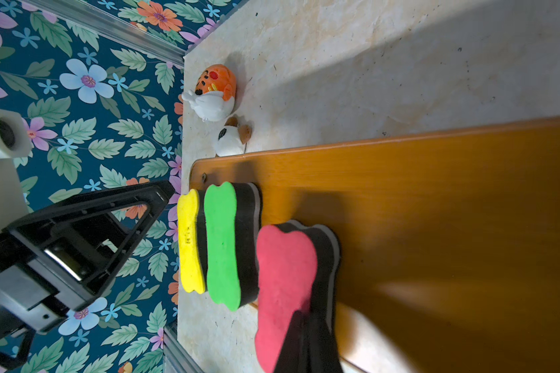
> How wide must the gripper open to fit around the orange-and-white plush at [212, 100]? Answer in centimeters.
9.4 centimeters
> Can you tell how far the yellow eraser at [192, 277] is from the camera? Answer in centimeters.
16.4 centimeters
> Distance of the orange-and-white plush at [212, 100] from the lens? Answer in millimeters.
383 millimeters
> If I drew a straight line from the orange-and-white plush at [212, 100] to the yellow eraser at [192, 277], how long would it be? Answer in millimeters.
311 millimeters
